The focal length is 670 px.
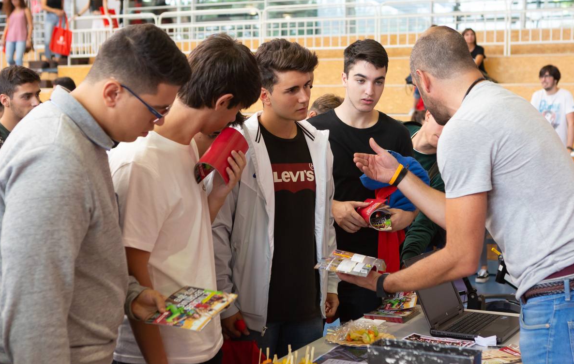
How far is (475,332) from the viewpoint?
246cm

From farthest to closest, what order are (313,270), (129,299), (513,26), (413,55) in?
(513,26) → (313,270) → (413,55) → (129,299)

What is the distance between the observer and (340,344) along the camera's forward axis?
90.8 inches

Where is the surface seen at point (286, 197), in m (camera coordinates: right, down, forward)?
(0.00, 0.06, 2.52)

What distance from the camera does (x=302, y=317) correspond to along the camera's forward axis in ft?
8.36

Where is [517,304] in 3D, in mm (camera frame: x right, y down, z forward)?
(1104, 584, 3203)

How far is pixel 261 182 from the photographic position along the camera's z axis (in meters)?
2.41

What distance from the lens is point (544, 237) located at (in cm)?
182

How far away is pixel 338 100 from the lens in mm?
4122

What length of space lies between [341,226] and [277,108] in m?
0.60

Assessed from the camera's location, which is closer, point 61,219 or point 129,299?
point 61,219

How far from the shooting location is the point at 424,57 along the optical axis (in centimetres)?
209

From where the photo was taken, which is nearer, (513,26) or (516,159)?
(516,159)

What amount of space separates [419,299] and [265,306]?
0.57m

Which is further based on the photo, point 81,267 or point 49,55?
point 49,55

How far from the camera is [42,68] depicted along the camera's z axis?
1249 cm

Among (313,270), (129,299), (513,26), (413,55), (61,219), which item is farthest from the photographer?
(513,26)

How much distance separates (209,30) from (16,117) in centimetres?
915

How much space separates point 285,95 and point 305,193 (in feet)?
1.25

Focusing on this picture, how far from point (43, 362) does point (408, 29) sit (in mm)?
10422

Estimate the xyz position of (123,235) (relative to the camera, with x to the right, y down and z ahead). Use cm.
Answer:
(-42, 14, 170)

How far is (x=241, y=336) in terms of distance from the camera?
2.44m

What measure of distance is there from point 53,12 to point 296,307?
421 inches
